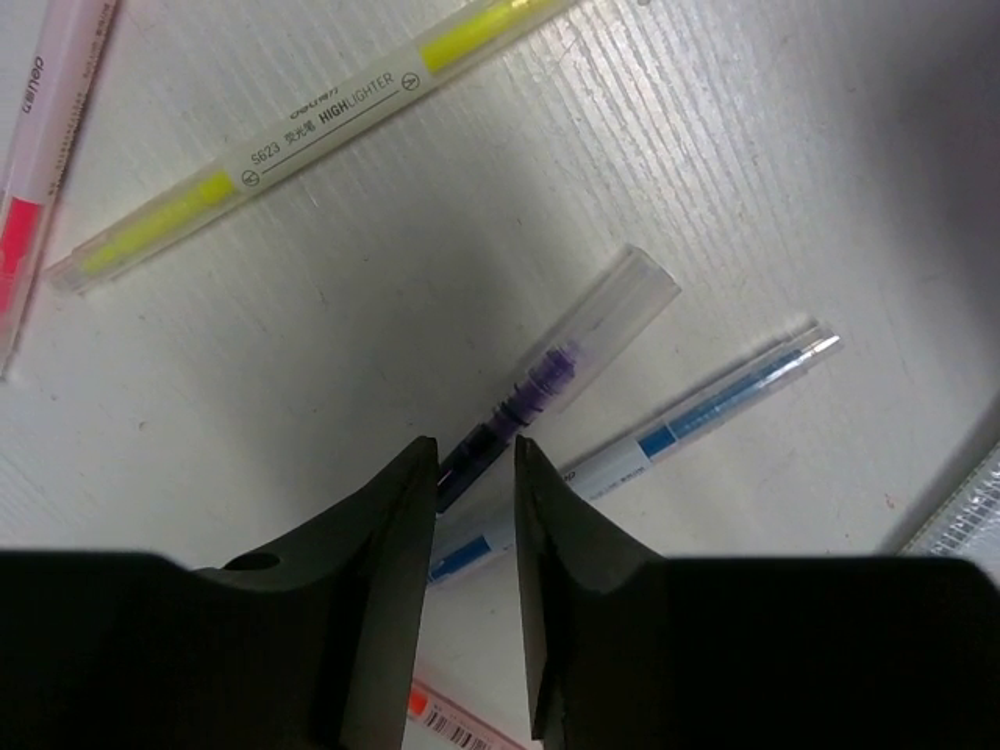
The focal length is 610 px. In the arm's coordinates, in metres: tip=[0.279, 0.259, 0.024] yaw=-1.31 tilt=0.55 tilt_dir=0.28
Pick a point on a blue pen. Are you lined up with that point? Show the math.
Blue pen: at (682, 422)
Spot straight below the gripper: (476, 437)
Gap right in the picture ~ 0.053 m
Gap up in the picture ~ 0.004 m
Picture right, in the arm's axes = (cos(yaw), sin(yaw)) = (cos(-1.31), sin(-1.31)) = (0.258, -0.966)
Picture up, in the arm's axes = (-sin(yaw), cos(yaw)) = (0.966, 0.258)
Move = gap right * picture right + gap up * picture up = 0.053 * (0.258, -0.966) + 0.004 * (0.966, 0.258) = (0.018, -0.050) m
New position = tip + move = (0.279, 0.259) + (0.018, -0.050) = (0.297, 0.209) m
Distance to move = sqrt(0.018**2 + (-0.050)**2) = 0.053 m
Lined up (within 0.02 m)? 0.053 >= 0.02, so no
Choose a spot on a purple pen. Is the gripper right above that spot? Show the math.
Purple pen: at (633, 292)
Spot straight below the gripper: (476, 437)
Gap right in the picture ~ 0.037 m
Gap up in the picture ~ 0.038 m
Picture right, in the arm's axes = (cos(yaw), sin(yaw)) = (cos(-1.31), sin(-1.31)) = (0.258, -0.966)
Picture up, in the arm's axes = (-sin(yaw), cos(yaw)) = (0.966, 0.258)
Move = gap right * picture right + gap up * picture up = 0.037 * (0.258, -0.966) + 0.038 * (0.966, 0.258) = (0.046, -0.026) m
New position = tip + move = (0.279, 0.259) + (0.046, -0.026) = (0.325, 0.233) m
Distance to move = sqrt(0.046**2 + (-0.026)**2) = 0.053 m
Lined up (within 0.02 m)? 0.053 >= 0.02, so no
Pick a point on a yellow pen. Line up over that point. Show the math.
Yellow pen: at (360, 102)
Spot straight below the gripper: (476, 437)
Gap right in the picture ~ -0.025 m
Gap up in the picture ~ 0.078 m
Picture right, in the arm's axes = (cos(yaw), sin(yaw)) = (cos(-1.31), sin(-1.31)) = (0.258, -0.966)
Picture up, in the arm's axes = (-sin(yaw), cos(yaw)) = (0.966, 0.258)
Move = gap right * picture right + gap up * picture up = -0.025 * (0.258, -0.966) + 0.078 * (0.966, 0.258) = (0.069, 0.044) m
New position = tip + move = (0.279, 0.259) + (0.069, 0.044) = (0.348, 0.303) m
Distance to move = sqrt(0.069**2 + 0.044**2) = 0.082 m
Lined up already (within 0.02 m)? 0.082 >= 0.02, so no
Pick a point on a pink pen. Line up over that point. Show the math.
Pink pen: at (74, 32)
Spot straight below the gripper: (476, 437)
Gap right in the picture ~ -0.082 m
Gap up in the picture ~ 0.091 m
Picture right, in the arm's axes = (cos(yaw), sin(yaw)) = (cos(-1.31), sin(-1.31)) = (0.258, -0.966)
Picture up, in the arm's axes = (-sin(yaw), cos(yaw)) = (0.966, 0.258)
Move = gap right * picture right + gap up * picture up = -0.082 * (0.258, -0.966) + 0.091 * (0.966, 0.258) = (0.067, 0.103) m
New position = tip + move = (0.279, 0.259) + (0.067, 0.103) = (0.346, 0.362) m
Distance to move = sqrt(0.067**2 + 0.103**2) = 0.123 m
Lined up already (within 0.02 m)? 0.123 >= 0.02, so no
